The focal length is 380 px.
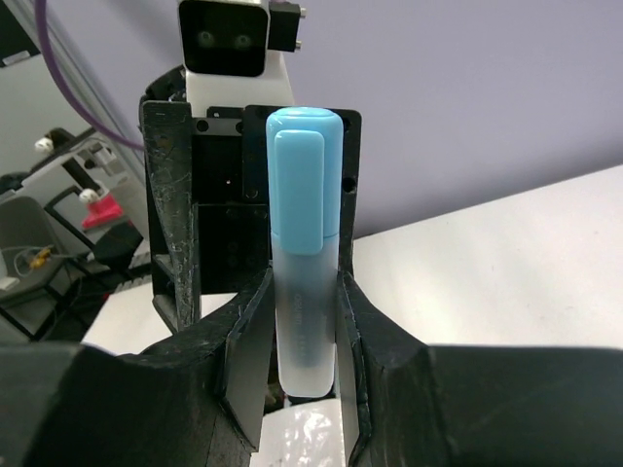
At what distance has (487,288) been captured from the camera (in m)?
0.590

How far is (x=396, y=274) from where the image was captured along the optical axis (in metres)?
0.682

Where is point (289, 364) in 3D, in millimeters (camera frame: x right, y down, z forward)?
(-12, 55, 156)

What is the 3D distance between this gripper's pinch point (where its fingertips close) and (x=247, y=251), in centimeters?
6.5

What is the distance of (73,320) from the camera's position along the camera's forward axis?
2469 mm

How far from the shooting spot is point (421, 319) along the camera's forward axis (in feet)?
1.926

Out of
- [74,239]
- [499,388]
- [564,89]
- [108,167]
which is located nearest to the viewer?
[499,388]

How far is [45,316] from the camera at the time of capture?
8.126ft

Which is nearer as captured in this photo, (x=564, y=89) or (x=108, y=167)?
(x=564, y=89)

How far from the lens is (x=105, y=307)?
0.929 metres

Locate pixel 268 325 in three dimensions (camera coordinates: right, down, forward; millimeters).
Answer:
(-16, 29, 118)

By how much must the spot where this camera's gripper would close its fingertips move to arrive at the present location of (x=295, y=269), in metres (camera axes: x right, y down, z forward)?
(-0.003, -0.006, -0.016)

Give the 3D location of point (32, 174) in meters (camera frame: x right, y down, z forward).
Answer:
(-0.552, -0.108, 0.724)

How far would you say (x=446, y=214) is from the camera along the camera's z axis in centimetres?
77.1

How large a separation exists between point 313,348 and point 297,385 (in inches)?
0.89

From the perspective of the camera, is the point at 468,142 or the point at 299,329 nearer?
the point at 299,329

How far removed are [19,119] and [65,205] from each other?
790 millimetres

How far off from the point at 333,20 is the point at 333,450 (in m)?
0.630

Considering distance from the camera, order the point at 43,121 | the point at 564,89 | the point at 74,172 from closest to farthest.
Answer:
the point at 564,89 < the point at 74,172 < the point at 43,121

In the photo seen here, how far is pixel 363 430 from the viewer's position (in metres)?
0.062

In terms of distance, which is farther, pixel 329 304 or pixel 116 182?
pixel 116 182

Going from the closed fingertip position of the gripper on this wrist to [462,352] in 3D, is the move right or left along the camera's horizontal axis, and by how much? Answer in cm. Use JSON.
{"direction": "right", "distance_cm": 1.9}

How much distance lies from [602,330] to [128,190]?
42.32 inches

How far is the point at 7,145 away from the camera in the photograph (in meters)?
2.177

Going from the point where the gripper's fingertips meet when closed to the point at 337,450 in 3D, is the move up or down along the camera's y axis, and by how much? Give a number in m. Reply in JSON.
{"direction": "down", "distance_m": 0.253}

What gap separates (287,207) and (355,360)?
6.6 centimetres

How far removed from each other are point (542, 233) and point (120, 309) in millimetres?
906
